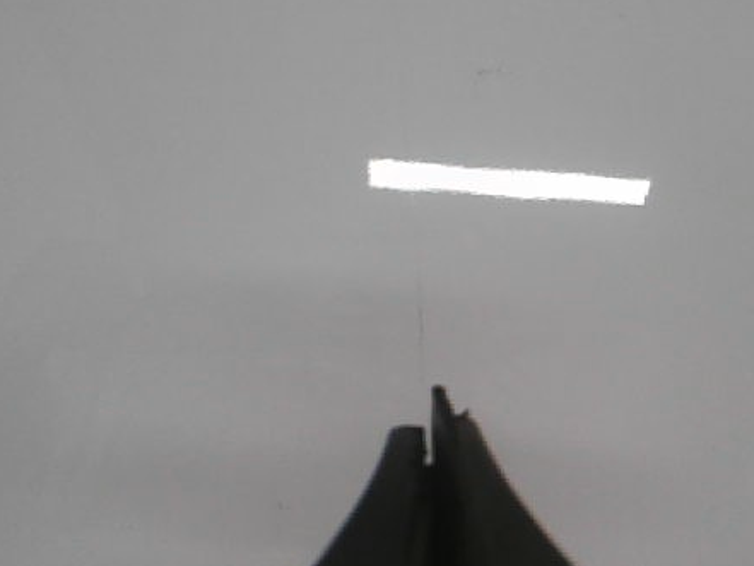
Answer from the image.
**Question:** Would the test x > width / 2 evaluate to true for the bare board seen at [139, 72]?
**Answer:** no

**Question:** Would tapping the bare board seen at [139, 72] from the left move it closer to the middle of the image?
**Answer:** yes

